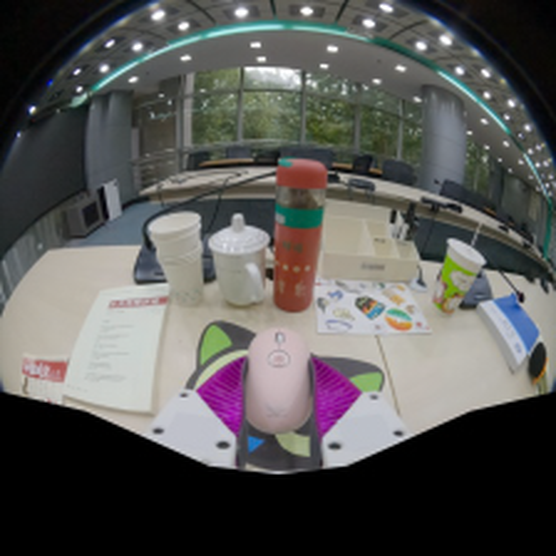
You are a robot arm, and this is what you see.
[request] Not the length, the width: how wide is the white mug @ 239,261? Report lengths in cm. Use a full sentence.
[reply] A grasp on the white mug @ 239,261 requires a jaw opening of about 6.9 centimetres.
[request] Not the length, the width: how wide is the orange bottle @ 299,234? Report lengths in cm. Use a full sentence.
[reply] A grasp on the orange bottle @ 299,234 requires a jaw opening of about 5.9 centimetres.
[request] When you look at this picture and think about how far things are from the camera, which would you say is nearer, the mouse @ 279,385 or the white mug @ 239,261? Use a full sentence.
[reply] Of the mouse @ 279,385 and the white mug @ 239,261, the lower depth value goes to the mouse.
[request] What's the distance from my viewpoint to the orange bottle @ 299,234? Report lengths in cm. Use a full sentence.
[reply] The orange bottle @ 299,234 is at a depth of 26.9 centimetres.
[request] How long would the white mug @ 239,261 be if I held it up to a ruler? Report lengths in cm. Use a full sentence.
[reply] Taking its longest dimension, the white mug @ 239,261 measures about 13.4 centimetres.
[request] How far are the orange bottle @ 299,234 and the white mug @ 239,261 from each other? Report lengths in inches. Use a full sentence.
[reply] As the crow flies, the orange bottle @ 299,234 to the white mug @ 239,261 is 3.4 inches.
